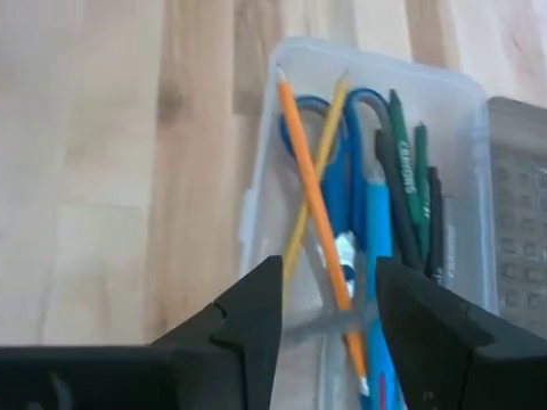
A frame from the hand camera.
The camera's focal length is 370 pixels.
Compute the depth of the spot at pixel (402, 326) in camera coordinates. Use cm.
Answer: Around 8.3 cm
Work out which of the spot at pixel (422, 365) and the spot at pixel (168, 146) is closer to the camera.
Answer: The spot at pixel (422, 365)
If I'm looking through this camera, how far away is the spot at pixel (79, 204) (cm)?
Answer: Around 19.5 cm
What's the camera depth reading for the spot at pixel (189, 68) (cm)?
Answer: Around 22.9 cm
